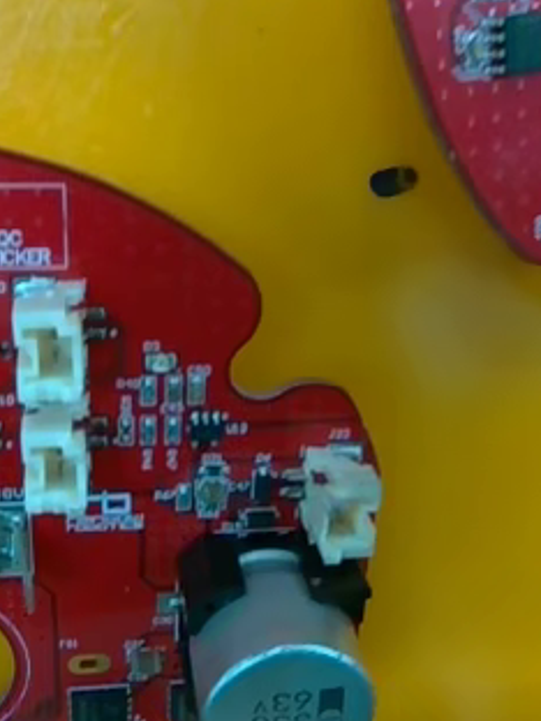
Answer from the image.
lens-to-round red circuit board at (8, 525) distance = 8.6 centimetres
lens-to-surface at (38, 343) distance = 7.5 centimetres
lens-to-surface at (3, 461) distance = 8.4 centimetres
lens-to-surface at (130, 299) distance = 8.2 centimetres
